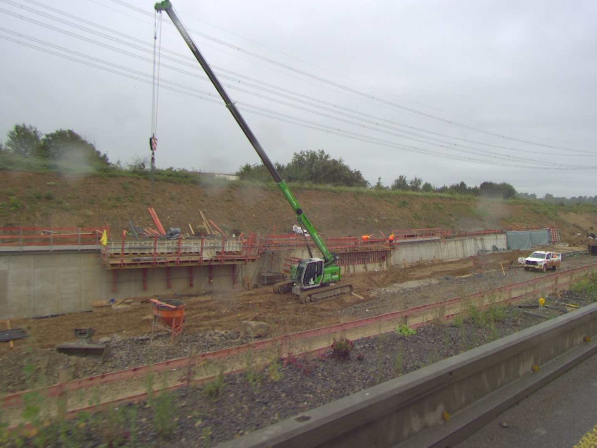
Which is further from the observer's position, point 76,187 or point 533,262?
point 533,262

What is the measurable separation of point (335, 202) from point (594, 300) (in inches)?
1747

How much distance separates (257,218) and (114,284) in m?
16.5

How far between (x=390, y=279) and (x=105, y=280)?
2220 centimetres

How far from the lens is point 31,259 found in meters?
26.6

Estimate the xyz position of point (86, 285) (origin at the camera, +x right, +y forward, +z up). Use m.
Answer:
(-14.29, 28.17, -4.02)

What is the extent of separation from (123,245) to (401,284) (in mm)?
21443

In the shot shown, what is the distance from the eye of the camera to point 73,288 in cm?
2771

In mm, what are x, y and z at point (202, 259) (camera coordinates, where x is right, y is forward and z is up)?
(-7026, 30600, -2515)

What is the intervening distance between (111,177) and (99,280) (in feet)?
45.4

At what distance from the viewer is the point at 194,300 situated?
87.6 ft

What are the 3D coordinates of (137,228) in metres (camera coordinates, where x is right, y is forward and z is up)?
(-13.03, 33.64, -0.37)

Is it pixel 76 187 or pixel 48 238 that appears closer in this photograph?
pixel 48 238

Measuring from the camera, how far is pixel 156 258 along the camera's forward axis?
28.9m

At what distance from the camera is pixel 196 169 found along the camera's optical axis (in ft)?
154

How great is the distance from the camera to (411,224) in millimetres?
55536

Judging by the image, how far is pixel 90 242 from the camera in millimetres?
28148

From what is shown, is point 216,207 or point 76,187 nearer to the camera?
point 76,187

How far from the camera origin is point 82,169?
38516 millimetres

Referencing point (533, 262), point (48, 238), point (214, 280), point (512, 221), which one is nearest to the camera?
point (48, 238)

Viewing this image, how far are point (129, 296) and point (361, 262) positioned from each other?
23.7 metres

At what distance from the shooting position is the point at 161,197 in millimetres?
39087

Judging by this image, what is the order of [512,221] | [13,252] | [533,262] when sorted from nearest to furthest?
[13,252] < [533,262] < [512,221]
